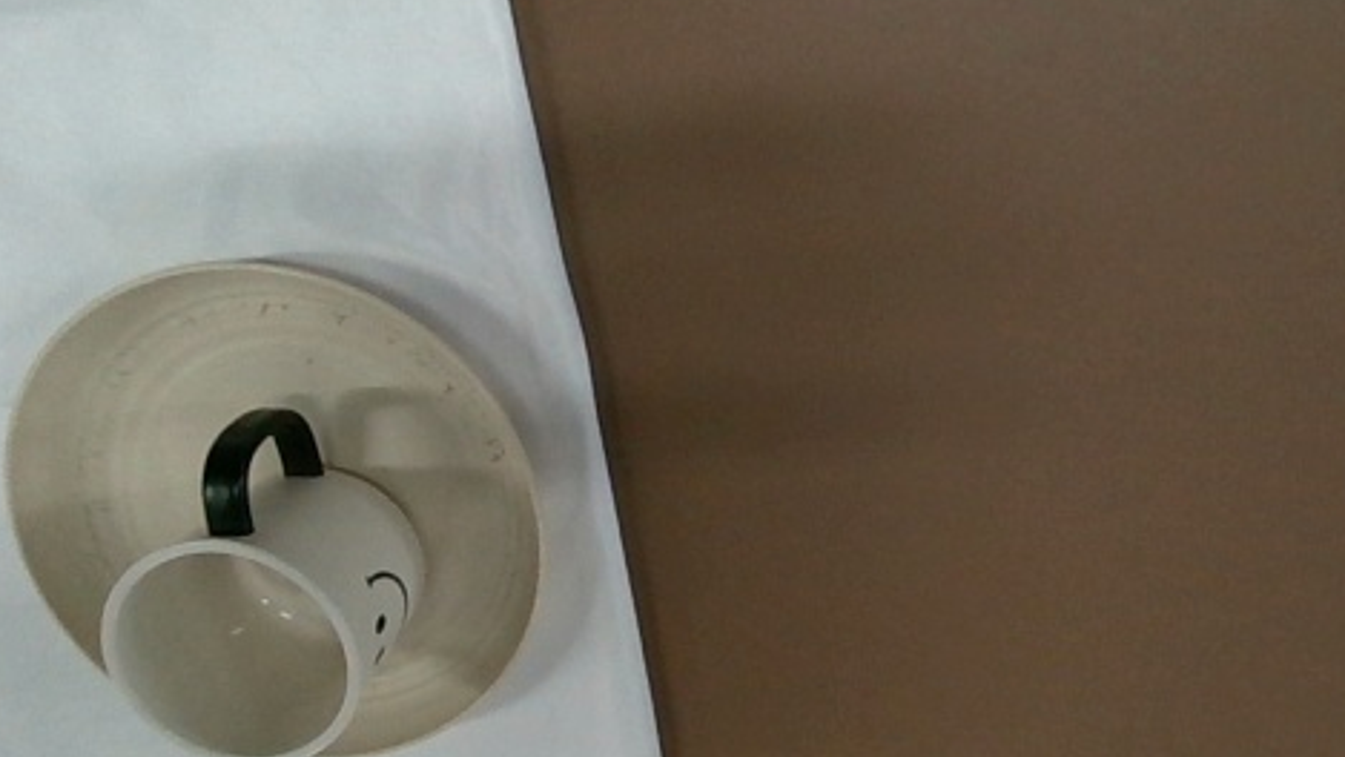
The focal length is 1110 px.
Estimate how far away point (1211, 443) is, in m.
0.471
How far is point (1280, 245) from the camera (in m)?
0.444
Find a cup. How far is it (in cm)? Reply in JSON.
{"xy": [248, 629], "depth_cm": 49.3}
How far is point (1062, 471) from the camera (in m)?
0.477
